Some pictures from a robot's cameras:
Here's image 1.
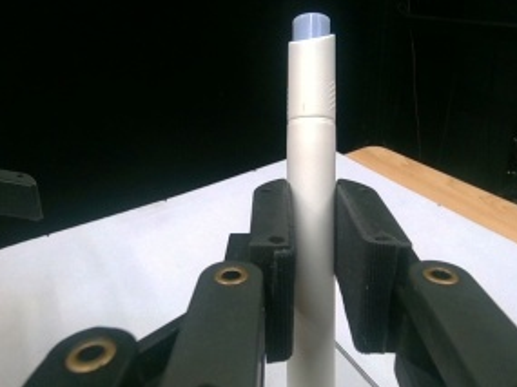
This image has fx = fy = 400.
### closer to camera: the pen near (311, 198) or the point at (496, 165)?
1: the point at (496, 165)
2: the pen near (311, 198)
2

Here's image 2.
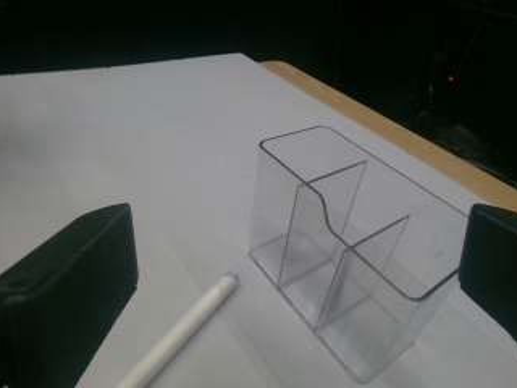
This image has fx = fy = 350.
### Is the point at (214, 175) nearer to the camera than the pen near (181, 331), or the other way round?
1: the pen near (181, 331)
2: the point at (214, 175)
1

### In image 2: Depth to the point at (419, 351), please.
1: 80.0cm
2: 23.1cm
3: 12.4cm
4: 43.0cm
2

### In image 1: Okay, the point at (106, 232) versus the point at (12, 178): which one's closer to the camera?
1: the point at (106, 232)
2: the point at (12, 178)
2

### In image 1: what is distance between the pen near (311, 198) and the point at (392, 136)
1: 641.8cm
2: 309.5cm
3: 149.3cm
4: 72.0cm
3

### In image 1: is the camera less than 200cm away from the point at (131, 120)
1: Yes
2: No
1

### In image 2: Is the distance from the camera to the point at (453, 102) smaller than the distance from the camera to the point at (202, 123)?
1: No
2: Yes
1

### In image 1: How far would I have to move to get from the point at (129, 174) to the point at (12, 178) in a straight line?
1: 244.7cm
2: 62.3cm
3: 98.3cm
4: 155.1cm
2

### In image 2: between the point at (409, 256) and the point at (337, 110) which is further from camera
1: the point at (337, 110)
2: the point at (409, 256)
1

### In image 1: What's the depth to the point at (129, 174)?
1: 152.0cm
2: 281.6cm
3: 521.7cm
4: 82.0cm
4

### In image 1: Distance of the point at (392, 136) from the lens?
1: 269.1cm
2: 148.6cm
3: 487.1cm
2

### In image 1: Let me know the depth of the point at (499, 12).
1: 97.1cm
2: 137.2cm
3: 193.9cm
2

